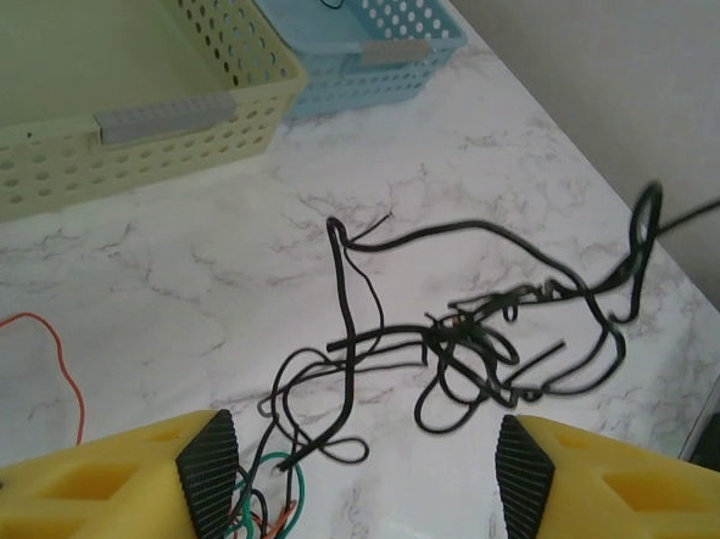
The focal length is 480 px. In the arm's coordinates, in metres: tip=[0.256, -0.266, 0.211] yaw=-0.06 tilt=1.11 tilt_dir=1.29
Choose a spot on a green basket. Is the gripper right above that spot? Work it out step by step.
Green basket: at (106, 96)
Where the gripper would land: (213, 525)
Offset right in the image ~ -0.128 m
Offset up in the image ~ 0.275 m
Image right, in the arm's axes = (cos(yaw), sin(yaw)) = (cos(-0.06), sin(-0.06)) = (0.998, -0.060)
Image up, in the arm's axes = (-sin(yaw), cos(yaw)) = (0.060, 0.998)
Move = offset right * image right + offset up * image up = -0.128 * (0.998, -0.060) + 0.275 * (0.060, 0.998) = (-0.111, 0.282) m
Goal = tip + move = (0.256, -0.266) + (-0.111, 0.282) = (0.145, 0.016) m
Distance to move = sqrt((-0.111)**2 + 0.282**2) = 0.303 m
Lined up (within 0.02 m)? 0.303 >= 0.02, so no
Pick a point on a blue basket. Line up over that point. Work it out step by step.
Blue basket: at (372, 51)
Where the gripper would land: (213, 525)
Offset right in the image ~ 0.048 m
Offset up in the image ~ 0.329 m
Image right, in the arm's axes = (cos(yaw), sin(yaw)) = (cos(-0.06), sin(-0.06)) = (0.998, -0.060)
Image up, in the arm's axes = (-sin(yaw), cos(yaw)) = (0.060, 0.998)
Move = offset right * image right + offset up * image up = 0.048 * (0.998, -0.060) + 0.329 * (0.060, 0.998) = (0.068, 0.325) m
Goal = tip + move = (0.256, -0.266) + (0.068, 0.325) = (0.324, 0.059) m
Distance to move = sqrt(0.068**2 + 0.325**2) = 0.332 m
Already lined up (within 0.02 m)? 0.332 >= 0.02, so no
